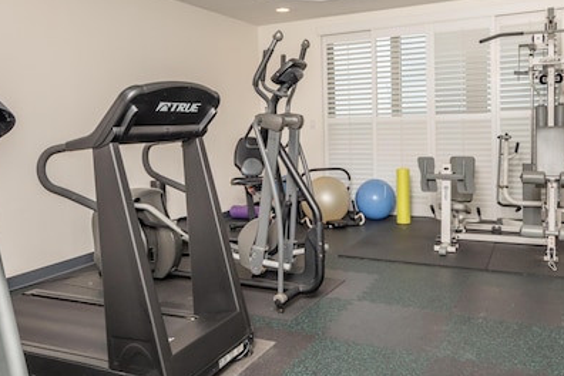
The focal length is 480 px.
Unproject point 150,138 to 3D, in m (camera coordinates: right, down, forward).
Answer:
(-0.59, -0.23, 2.21)

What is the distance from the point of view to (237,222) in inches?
224

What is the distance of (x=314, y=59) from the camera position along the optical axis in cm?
648

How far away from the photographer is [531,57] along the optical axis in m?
4.32

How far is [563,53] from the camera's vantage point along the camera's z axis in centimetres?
489

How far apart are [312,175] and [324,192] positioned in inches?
47.8

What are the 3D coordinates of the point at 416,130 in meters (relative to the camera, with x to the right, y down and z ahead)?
(1.70, -0.73, 5.85)

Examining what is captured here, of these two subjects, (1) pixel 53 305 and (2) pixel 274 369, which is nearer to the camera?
(2) pixel 274 369

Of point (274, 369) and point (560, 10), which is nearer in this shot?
point (274, 369)

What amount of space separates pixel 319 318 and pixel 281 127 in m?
1.25

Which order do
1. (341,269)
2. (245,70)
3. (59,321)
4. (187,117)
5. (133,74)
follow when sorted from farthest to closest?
(245,70), (133,74), (341,269), (59,321), (187,117)

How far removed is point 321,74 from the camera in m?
6.48

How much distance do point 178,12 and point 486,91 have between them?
11.9 feet

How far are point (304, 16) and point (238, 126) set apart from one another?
5.57 ft

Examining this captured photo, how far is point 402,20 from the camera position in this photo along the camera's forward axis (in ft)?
19.0

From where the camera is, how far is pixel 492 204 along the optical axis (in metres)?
5.49

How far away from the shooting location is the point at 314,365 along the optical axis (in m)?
2.48

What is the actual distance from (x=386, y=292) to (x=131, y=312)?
1940 mm

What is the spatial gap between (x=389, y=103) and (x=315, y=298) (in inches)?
134

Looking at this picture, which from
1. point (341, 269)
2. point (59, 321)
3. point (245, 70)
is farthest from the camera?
point (245, 70)

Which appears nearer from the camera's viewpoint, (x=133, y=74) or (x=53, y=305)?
(x=53, y=305)

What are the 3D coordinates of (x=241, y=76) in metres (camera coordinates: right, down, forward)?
(-0.54, -1.51, 6.42)

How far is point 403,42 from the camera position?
583 cm
